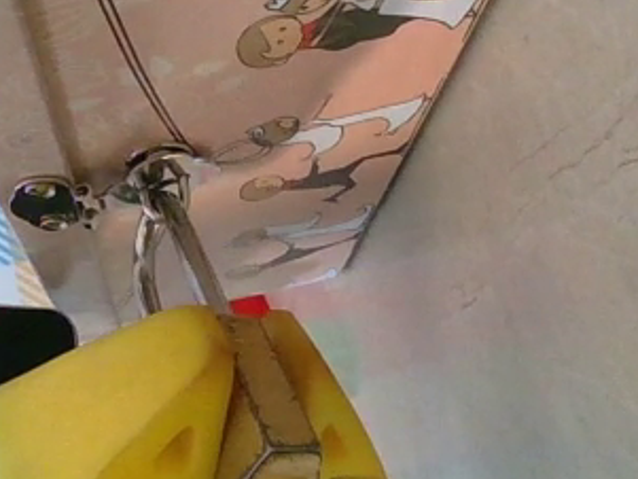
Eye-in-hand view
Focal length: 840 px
The key located at (274, 458) or point (244, 107): which one is nearer the camera? Answer in JSON.
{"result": "key located at (274, 458)"}

How far would I have to move to get from point (73, 282) to point (244, 107) in a straight line in inches? Answer in JSON.
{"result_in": 2.7}

Which one's nearer, point (132, 58) or point (73, 282)? Answer in JSON.
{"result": "point (132, 58)"}

If I'm looking through this camera, how far away is point (562, 71) in inches? Answer in JSON.
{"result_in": 4.8}

In this image, which is closer: point (325, 28) or point (310, 431)? Answer in JSON.
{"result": "point (310, 431)"}

Work out how far point (234, 121) is from the camera's viewpoint. Give it in inches. Answer in JSON.
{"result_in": 5.7}

How far are the key located at (274, 458) and point (310, 431) from each other in inches? Answer in JSON.
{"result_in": 0.2}

Point (234, 121) to point (325, 28), how far in inches? Answer in JSON.
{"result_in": 1.1}

